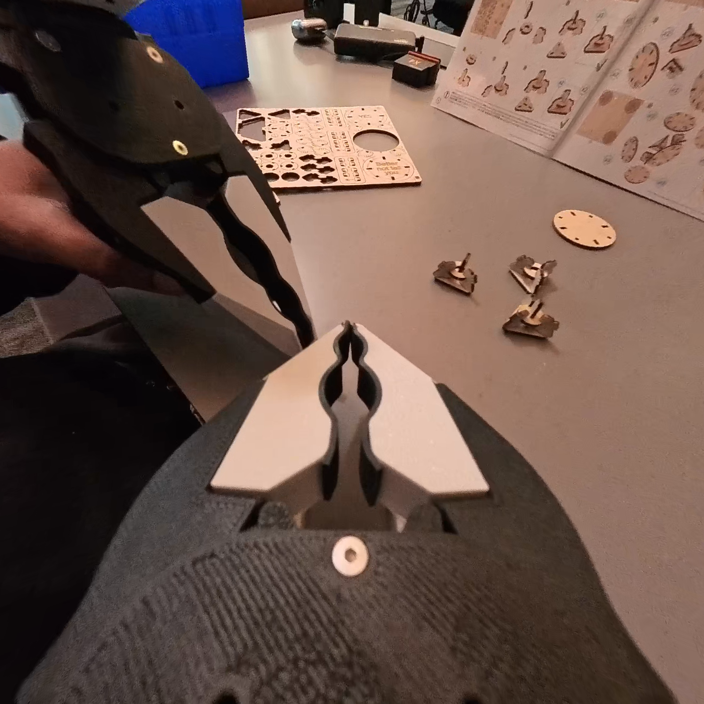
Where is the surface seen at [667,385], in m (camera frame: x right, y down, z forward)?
(0.202, 0.021, 0.189)

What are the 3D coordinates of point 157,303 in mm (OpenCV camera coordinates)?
(-137, -34, 207)

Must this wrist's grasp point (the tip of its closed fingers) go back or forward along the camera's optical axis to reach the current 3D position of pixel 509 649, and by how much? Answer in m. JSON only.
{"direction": "back", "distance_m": 0.112}

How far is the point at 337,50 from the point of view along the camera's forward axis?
1.560 ft

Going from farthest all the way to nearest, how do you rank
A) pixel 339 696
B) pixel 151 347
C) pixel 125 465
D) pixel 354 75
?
1. pixel 354 75
2. pixel 151 347
3. pixel 125 465
4. pixel 339 696

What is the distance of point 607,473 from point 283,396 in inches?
7.12

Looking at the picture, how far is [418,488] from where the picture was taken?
0.065 metres

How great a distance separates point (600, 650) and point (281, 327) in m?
0.143

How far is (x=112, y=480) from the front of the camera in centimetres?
15.3

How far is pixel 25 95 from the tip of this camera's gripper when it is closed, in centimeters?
14.1

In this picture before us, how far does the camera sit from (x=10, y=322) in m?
1.009

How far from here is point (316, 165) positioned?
0.306m

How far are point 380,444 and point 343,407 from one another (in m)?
0.100

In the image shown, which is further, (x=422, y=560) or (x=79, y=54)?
(x=79, y=54)

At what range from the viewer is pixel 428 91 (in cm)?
43.1

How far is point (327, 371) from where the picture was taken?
0.326 ft

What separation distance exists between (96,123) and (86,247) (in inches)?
1.88

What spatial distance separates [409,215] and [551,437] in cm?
21.3

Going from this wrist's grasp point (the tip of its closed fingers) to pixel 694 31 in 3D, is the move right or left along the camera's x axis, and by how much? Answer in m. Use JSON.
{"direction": "right", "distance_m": 0.290}

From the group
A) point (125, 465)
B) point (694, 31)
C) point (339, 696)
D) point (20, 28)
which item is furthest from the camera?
point (694, 31)

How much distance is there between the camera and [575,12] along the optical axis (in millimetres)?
292

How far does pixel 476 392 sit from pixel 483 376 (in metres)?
0.013

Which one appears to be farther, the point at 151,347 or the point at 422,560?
the point at 151,347

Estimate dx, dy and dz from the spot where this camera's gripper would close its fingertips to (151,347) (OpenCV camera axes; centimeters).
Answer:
(-12.8, 1.2, 3.6)

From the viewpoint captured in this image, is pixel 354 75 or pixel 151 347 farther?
pixel 354 75

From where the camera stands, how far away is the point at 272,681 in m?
0.038

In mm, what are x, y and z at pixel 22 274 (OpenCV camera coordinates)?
(-179, -42, 160)
